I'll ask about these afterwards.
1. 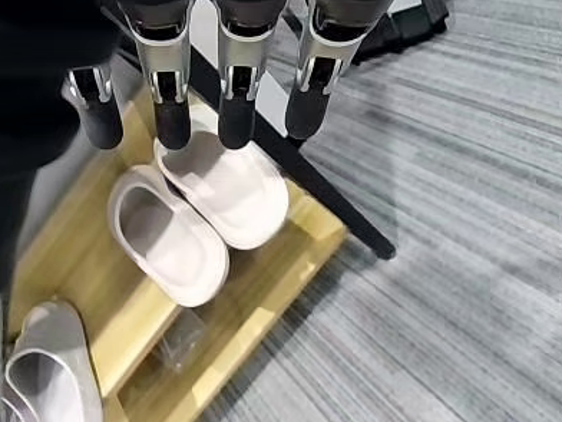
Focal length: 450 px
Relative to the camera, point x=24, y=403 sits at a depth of 517 mm.
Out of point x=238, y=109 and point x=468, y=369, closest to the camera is point x=238, y=109.
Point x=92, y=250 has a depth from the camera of 644 mm.
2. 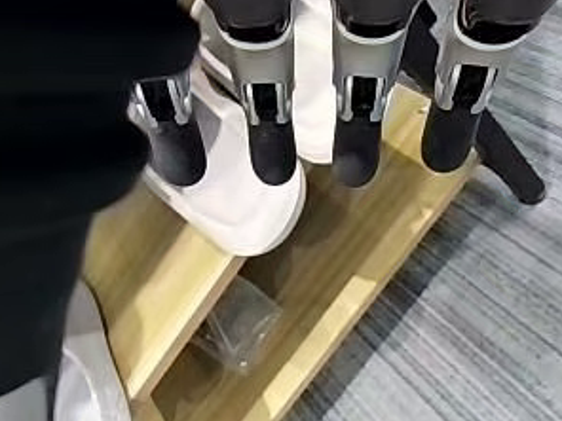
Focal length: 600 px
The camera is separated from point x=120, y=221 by 609 mm.
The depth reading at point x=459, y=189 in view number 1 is 754 mm.
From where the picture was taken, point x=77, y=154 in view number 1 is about 631 mm away.
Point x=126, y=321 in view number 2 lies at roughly 545 mm from the camera.
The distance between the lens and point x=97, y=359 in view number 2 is 519 mm.
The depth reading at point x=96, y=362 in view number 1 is 548 mm.
